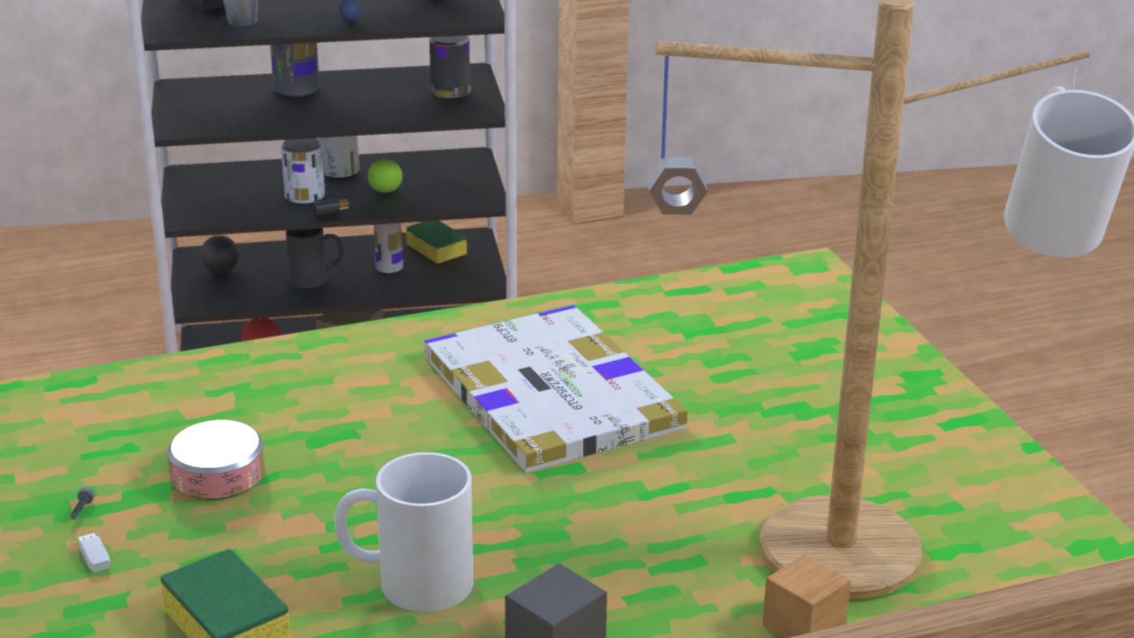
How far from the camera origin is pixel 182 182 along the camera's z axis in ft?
11.100

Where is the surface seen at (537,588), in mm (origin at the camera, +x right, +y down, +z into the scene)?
(-23, 212, 1400)

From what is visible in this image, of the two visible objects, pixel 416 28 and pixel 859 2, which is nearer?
pixel 416 28

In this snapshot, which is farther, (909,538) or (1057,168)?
(909,538)

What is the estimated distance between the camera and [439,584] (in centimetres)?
144.1

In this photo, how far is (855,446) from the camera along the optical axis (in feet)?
4.790

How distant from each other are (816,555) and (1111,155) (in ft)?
1.403

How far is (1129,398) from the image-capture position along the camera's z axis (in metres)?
3.432

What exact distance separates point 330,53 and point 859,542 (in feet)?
8.802

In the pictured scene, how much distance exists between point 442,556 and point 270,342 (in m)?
0.484

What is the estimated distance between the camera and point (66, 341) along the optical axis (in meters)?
3.587

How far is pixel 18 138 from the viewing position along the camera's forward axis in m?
3.941

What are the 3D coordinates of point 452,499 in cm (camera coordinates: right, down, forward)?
(-9.1, 14.2, 140.9)

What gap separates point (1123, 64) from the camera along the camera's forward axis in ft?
14.134

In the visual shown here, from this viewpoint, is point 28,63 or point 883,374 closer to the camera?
point 883,374

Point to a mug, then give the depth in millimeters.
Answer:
[1065, 181], 1293 millimeters

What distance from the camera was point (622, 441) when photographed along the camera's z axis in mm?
1666

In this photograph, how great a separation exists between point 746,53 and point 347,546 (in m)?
0.519
